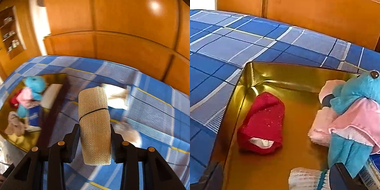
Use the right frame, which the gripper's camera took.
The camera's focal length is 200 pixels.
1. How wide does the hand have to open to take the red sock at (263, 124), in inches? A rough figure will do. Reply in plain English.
The real width of the red sock at (263, 124) is roughly 2 inches.
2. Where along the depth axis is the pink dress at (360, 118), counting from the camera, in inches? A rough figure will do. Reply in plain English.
The distance from the camera to the pink dress at (360, 118) is 8 inches.
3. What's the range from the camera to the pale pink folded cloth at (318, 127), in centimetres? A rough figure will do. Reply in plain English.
The pale pink folded cloth at (318, 127) has a depth from the camera of 25 centimetres.
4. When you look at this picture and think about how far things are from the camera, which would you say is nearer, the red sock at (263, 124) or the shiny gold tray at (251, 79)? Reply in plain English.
Measured from the camera, the closer of the red sock at (263, 124) and the shiny gold tray at (251, 79) is the red sock.
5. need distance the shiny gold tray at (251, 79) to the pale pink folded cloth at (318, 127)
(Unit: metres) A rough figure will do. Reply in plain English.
Taking depth into account, the shiny gold tray at (251, 79) and the pale pink folded cloth at (318, 127) are 0.15 metres apart.
